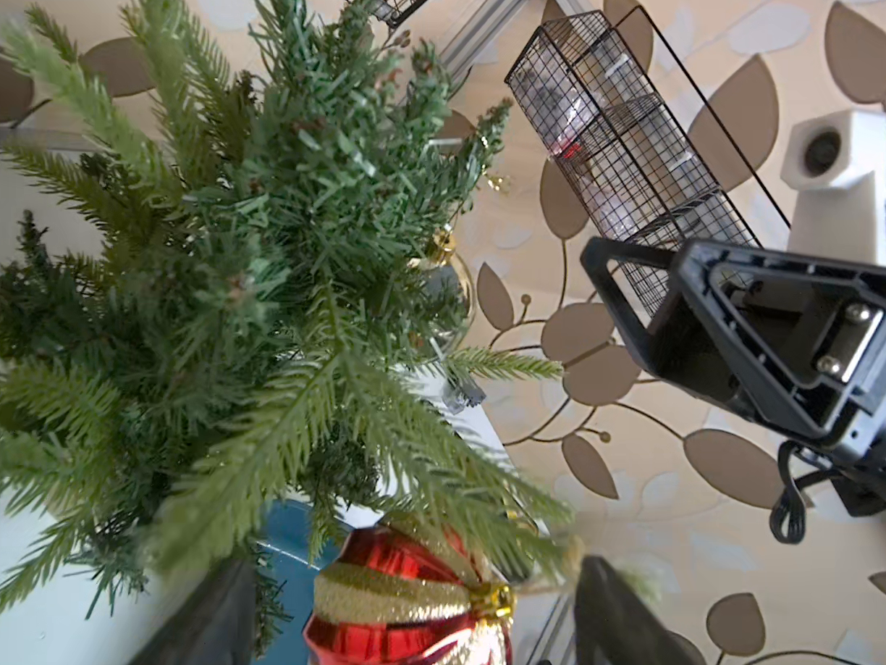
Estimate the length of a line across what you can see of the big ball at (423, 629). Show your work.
Physical size ~ 6.9 cm
Edge pixels: (304, 629), (511, 629)
Size in the image = 511 - 304 = 207 px
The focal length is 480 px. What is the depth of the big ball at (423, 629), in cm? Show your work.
Distance from the camera = focal length * physical size / size in the image = 480 * 6.9 / 207 = 16.0 cm
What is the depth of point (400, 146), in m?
0.15
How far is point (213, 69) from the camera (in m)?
0.18
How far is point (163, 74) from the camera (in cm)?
17.0
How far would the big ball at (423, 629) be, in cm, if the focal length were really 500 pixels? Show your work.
Distance from the camera = focal length * physical size / size in the image = 500 * 6.9 / 207 = 16.7 cm
